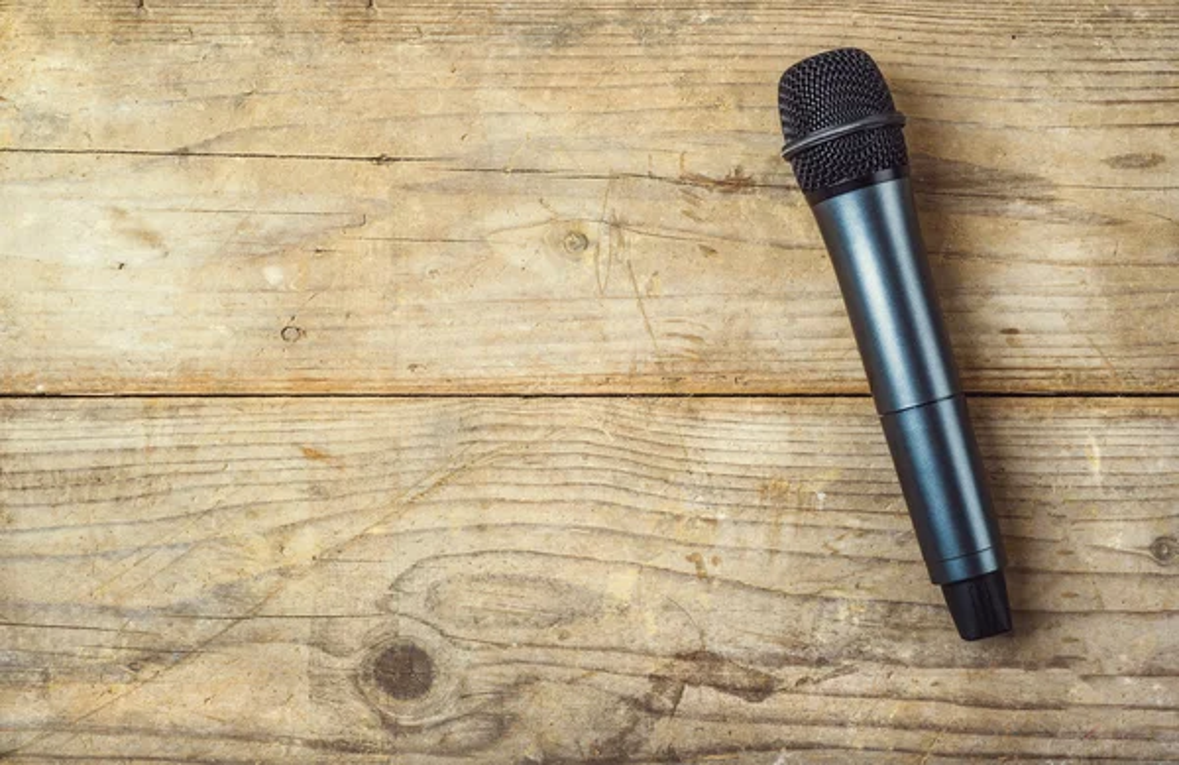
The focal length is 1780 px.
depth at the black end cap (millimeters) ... 729
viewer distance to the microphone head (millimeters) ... 724
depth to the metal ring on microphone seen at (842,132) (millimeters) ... 717
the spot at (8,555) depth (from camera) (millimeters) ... 785
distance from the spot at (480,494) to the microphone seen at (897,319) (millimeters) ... 199
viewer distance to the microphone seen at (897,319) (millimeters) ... 730
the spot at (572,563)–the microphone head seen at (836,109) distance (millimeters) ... 228
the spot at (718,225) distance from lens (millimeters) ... 804
